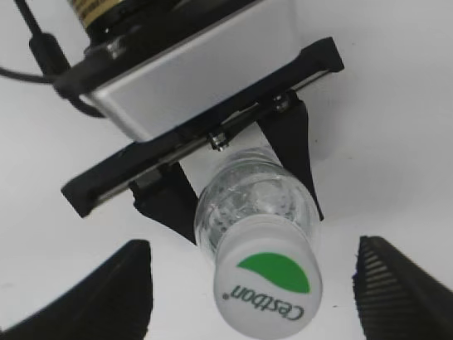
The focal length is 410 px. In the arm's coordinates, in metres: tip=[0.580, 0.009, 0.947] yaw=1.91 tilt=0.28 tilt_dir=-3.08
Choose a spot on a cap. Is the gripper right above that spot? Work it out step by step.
Cap: pixel (267, 289)
Where the gripper would land: (256, 269)
Offset right in the picture ≈ 0.002 m
Offset up in the picture ≈ 0.000 m
Picture right, in the arm's axes = (cos(yaw), sin(yaw)) = (cos(1.91), sin(1.91)) = (-0.333, 0.943)
Picture up, in the arm's axes = (-sin(yaw), cos(yaw)) = (-0.943, -0.333)
Move = offset right × picture right + offset up × picture up = 0.002 × (-0.333, 0.943) + 0.000 × (-0.943, -0.333) = (-0.001, 0.002) m
Target = tip + move = (0.580, 0.009) + (-0.001, 0.002) = (0.579, 0.011) m
Length of the move = √((-0.001)² + 0.002²) = 0.002 m
Lined up (within 0.02 m)? 0.002 < 0.02, so yes
